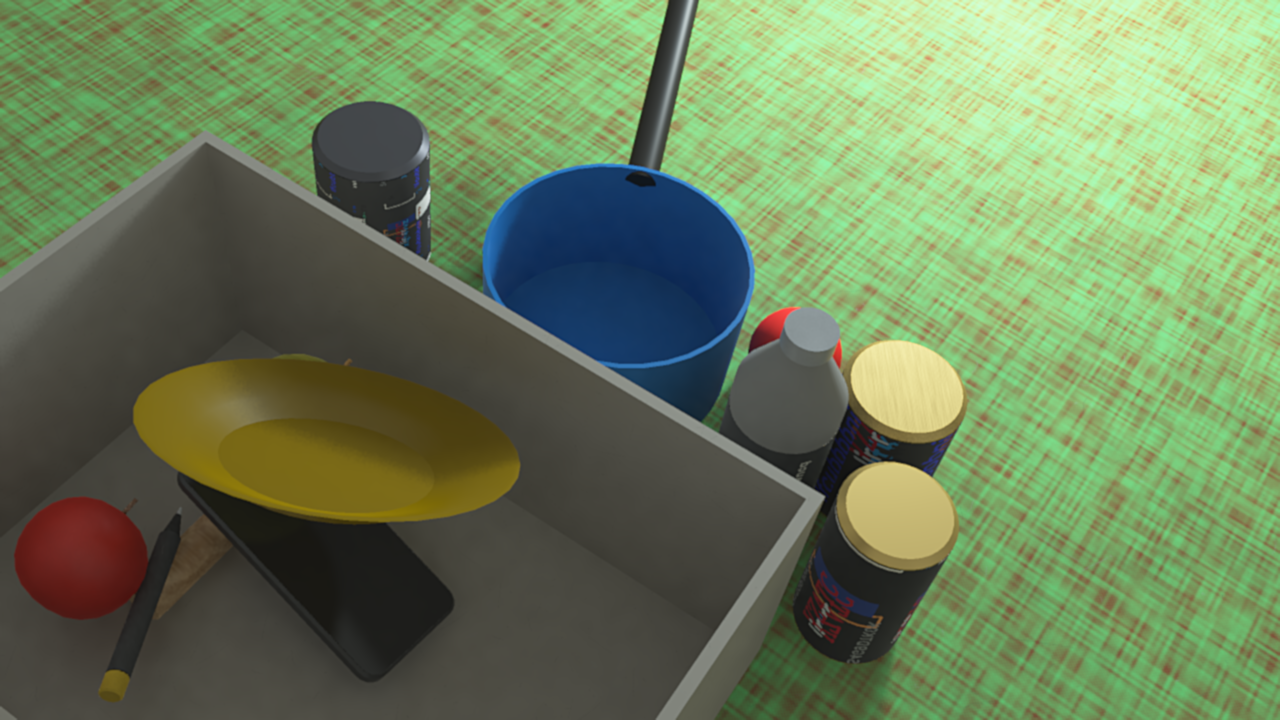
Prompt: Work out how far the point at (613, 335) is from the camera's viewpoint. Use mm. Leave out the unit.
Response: 895

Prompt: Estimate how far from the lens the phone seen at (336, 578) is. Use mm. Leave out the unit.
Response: 723

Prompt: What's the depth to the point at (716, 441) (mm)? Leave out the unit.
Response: 647

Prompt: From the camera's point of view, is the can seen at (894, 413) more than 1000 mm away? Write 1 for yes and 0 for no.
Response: 0

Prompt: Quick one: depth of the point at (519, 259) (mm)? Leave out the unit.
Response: 889

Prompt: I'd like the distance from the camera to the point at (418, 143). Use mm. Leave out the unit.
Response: 835

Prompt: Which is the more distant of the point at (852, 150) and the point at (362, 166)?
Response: point at (852, 150)

